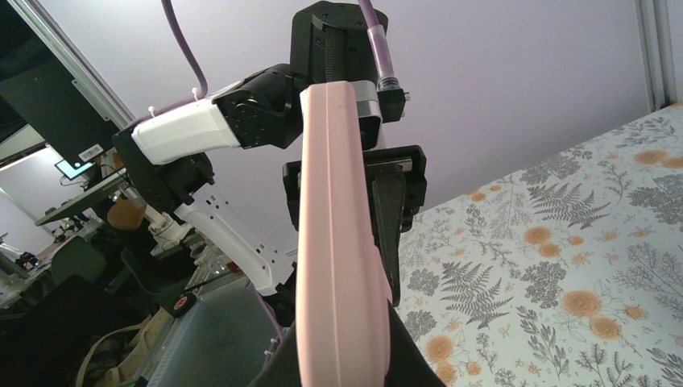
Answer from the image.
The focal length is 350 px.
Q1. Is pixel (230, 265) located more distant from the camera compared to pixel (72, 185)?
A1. no

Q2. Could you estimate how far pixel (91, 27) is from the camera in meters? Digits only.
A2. 0.681

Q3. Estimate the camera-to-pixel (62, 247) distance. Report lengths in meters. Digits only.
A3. 1.776

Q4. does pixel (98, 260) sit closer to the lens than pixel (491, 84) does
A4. no

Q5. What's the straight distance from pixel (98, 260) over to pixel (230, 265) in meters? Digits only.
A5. 1.369

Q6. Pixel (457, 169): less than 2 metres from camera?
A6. yes

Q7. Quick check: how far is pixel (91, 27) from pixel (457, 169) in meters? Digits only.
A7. 0.823

